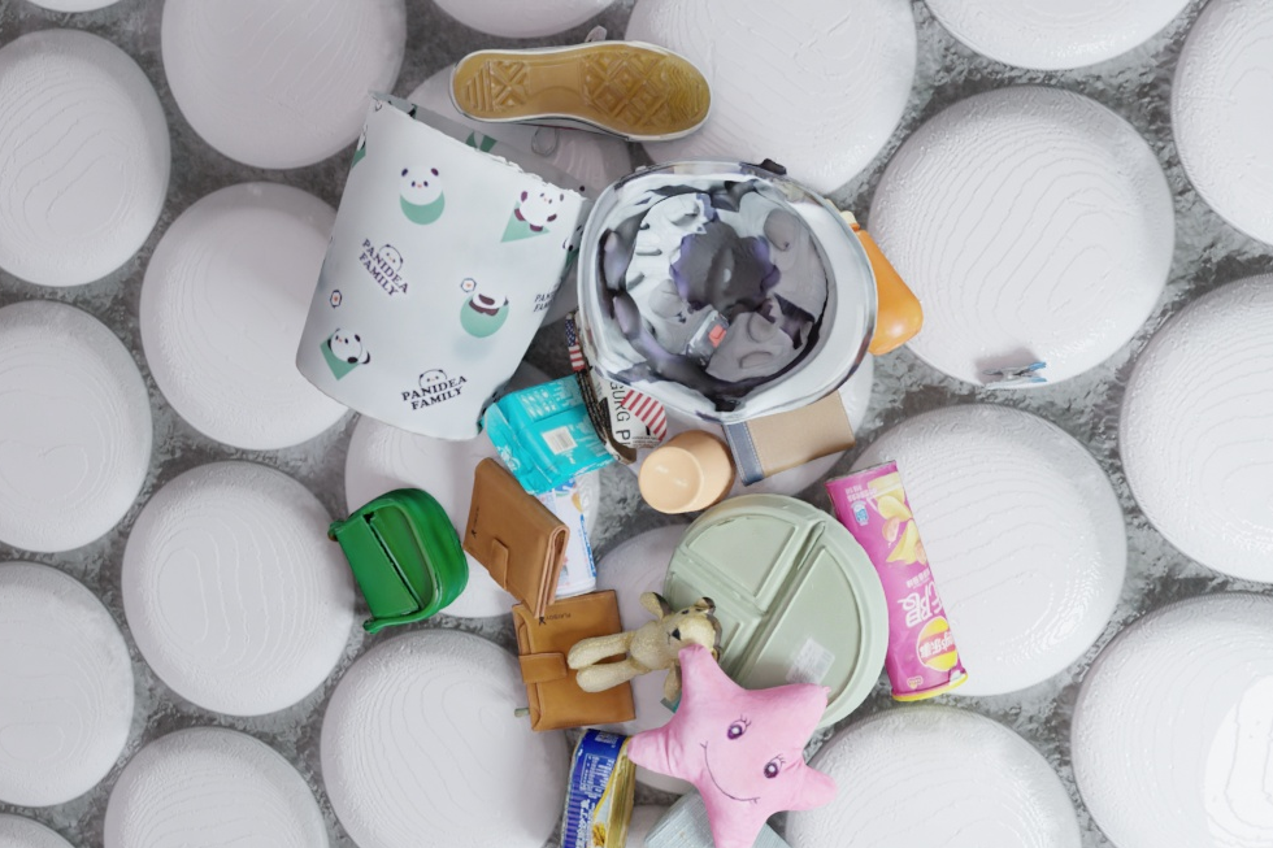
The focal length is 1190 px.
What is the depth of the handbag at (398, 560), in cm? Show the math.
Edges: (378, 495), (426, 618)
True size parallel to the image plane ~ 13.2 cm
Apparent size = sqrt((426 - 378)**2 + (618 - 495)**2) = 132 px
Depth = focal length * true size / apparent size = 1190 * 13.2 / 132 = 119.0 cm
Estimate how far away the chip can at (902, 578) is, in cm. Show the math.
Edges: (861, 470), (934, 696)
True size parallel to the image plane ~ 21.7 cm
Apparent size = sqrt((934 - 861)**2 + (696 - 470)**2) = 237 px
Depth = focal length * true size / apparent size = 1190 * 21.7 / 237 = 109.0 cm
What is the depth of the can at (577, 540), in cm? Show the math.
Edges: (560, 487), (580, 594)
True size parallel to the image plane ~ 10.6 cm
Apparent size = sqrt((580 - 560)**2 + (594 - 487)**2) = 109 px
Depth = focal length * true size / apparent size = 1190 * 10.6 / 109 = 115.7 cm
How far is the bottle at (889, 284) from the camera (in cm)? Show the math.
Edges: (853, 213), (882, 355)
True size parallel to the image plane ~ 13.2 cm
Apparent size = sqrt((882 - 853)**2 + (355 - 213)**2) = 145 px
Depth = focal length * true size / apparent size = 1190 * 13.2 / 145 = 108.3 cm
